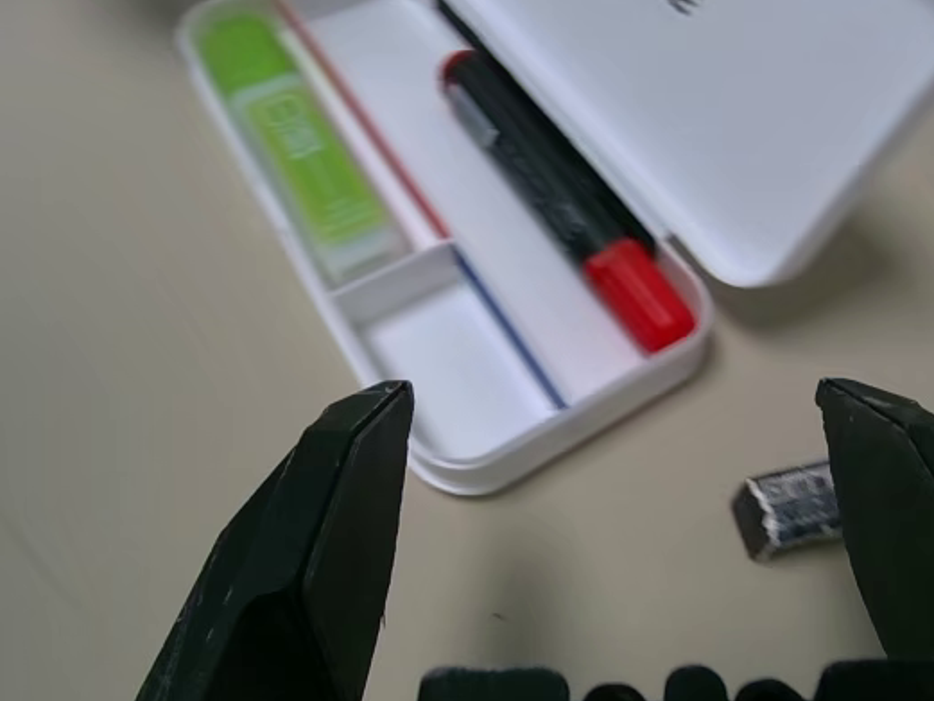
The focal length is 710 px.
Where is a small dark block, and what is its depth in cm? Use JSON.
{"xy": [802, 506], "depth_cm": 15.8}
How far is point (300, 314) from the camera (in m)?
0.19
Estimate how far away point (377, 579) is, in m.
0.10
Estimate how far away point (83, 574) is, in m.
0.15
